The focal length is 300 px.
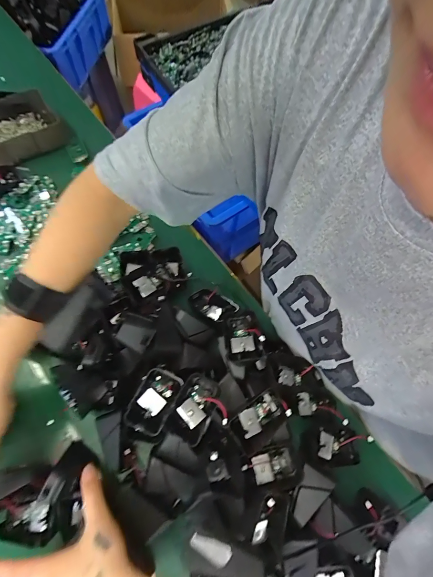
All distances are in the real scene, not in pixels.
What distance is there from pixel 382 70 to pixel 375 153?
47 millimetres

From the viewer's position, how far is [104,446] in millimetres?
341

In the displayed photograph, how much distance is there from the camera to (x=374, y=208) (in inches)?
7.08

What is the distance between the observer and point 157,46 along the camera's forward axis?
75.1 centimetres

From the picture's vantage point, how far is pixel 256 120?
0.227 m

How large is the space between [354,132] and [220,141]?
10.3cm

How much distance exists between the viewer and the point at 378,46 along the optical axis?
0.177 m

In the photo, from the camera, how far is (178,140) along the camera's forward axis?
252 mm

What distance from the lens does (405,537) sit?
0.815 feet

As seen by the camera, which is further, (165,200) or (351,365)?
(165,200)

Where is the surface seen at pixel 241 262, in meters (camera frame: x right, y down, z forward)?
(0.076, -0.079, 0.920)

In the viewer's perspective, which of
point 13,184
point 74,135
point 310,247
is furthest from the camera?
point 74,135

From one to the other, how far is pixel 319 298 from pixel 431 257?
0.115 metres

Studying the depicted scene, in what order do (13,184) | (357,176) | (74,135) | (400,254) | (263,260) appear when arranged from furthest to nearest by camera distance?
1. (74,135)
2. (13,184)
3. (263,260)
4. (357,176)
5. (400,254)

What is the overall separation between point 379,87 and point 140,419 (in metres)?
0.365

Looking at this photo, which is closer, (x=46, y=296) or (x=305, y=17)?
(x=305, y=17)

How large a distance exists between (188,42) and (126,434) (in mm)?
901

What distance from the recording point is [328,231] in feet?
0.747

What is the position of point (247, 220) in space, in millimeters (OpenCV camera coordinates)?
(81, -178, 768)

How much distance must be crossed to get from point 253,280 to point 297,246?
0.373 m

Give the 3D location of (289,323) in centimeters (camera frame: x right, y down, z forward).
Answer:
(8.3, 3.9, 33.7)

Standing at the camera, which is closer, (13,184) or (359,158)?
(359,158)

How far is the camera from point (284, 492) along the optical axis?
332 mm
